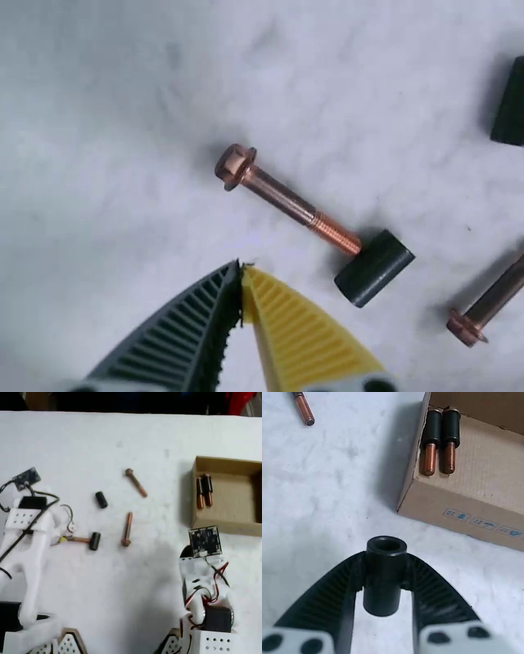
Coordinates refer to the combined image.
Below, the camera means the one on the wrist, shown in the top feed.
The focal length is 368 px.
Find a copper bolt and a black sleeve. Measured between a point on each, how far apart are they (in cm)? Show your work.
Copper bolt: at (282, 197), depth ≈ 15.6 cm
Black sleeve: at (375, 267), depth ≈ 16.3 cm
Offset in the image plane ≈ 5.1 cm
Depth offset = 16.3 - 15.6 = 0.7 cm
Distance = sqrt(offset in the image plane^2 + depth offset^2) = sqrt(5.1^2 + 0.7^2) = 5.1 cm
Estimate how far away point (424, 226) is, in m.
0.178
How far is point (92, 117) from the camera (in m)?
0.151
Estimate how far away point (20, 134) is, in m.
0.151
